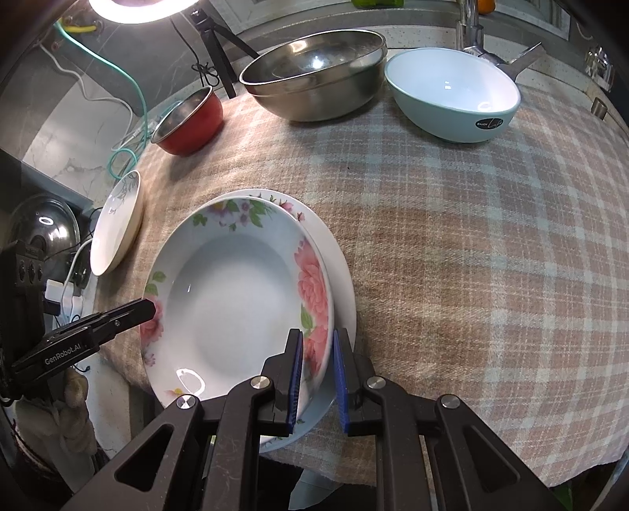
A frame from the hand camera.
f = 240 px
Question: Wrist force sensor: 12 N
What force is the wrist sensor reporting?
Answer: The wrist sensor is reporting 12 N.

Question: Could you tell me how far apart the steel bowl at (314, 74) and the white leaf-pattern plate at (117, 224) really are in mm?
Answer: 399 millimetres.

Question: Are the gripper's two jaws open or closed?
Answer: The gripper's jaws are open.

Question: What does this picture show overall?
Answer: A black robot gripper reaches toward flower-decorated dishes on a checked cloth, with several bowls and a faucet in the background.

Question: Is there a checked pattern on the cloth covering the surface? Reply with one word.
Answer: Yes

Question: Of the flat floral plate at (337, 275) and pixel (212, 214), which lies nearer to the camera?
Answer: The flat floral plate at (337, 275).

